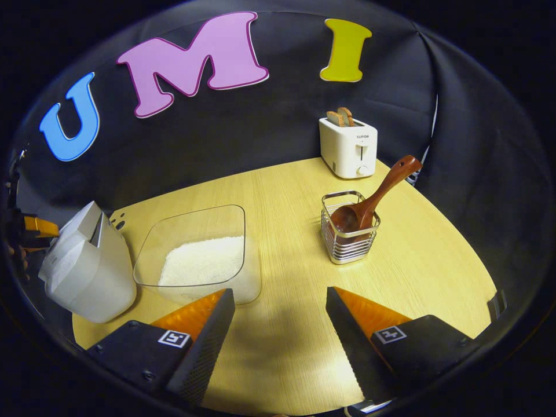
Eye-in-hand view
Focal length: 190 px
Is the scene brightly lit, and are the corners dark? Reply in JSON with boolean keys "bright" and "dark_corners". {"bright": true, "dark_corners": true}
distance camera the wooden table near (422, 255)
Answer in centimetres. 28.2 cm
Of the surface at (258, 155) and the surface at (149, 306), which has the smaller depth? The surface at (149, 306)
Ranking the white toaster near (348, 144) and the wooden spoon near (387, 184) by distance from the camera, which comes out farther? The white toaster
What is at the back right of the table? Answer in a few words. A white toaster with bread
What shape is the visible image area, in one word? Round
60 cm — is the surface at (428, 233) closer than that to the camera? Yes
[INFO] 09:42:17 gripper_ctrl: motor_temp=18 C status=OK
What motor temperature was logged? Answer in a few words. 18 C
